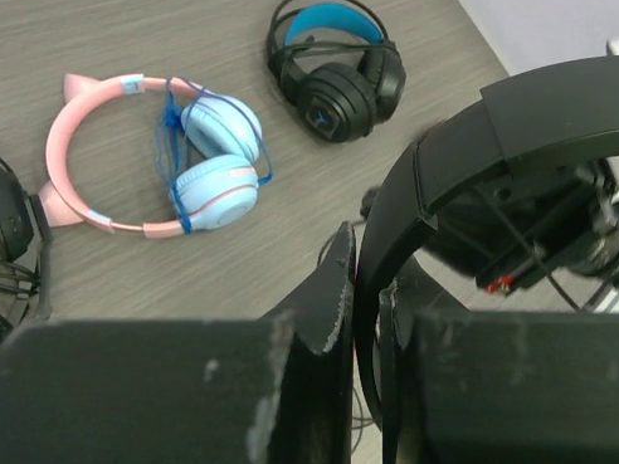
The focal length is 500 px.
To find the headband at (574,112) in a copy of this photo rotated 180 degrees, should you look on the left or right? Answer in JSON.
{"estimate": "left"}
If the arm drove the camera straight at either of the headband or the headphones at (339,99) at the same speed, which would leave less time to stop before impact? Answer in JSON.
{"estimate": "the headband"}
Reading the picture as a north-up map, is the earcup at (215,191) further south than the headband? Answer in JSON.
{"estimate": "yes"}
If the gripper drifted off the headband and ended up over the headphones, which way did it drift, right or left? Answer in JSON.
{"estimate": "left"}
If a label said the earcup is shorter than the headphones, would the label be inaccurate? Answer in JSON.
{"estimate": "no"}
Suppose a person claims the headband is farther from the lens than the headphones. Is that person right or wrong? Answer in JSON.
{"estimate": "wrong"}
